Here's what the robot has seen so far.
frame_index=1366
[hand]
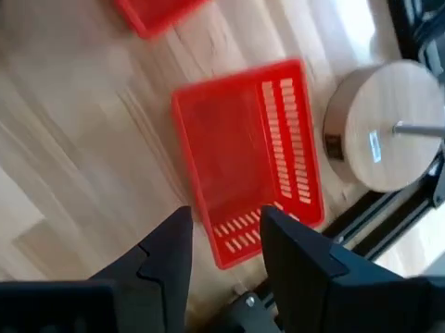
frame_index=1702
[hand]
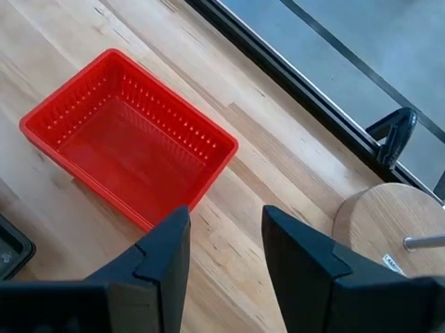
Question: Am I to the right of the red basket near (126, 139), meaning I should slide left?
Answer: Yes

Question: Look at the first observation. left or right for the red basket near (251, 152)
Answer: Right

